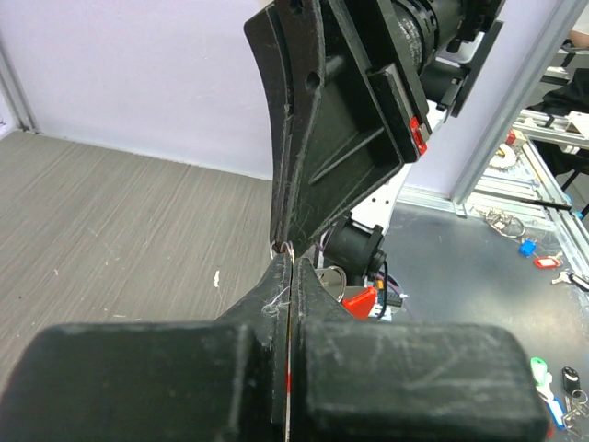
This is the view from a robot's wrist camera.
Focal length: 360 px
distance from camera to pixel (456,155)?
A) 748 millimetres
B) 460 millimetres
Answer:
A)
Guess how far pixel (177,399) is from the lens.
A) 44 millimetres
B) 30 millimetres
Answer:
B)
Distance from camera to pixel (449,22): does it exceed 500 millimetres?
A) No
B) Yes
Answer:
A)
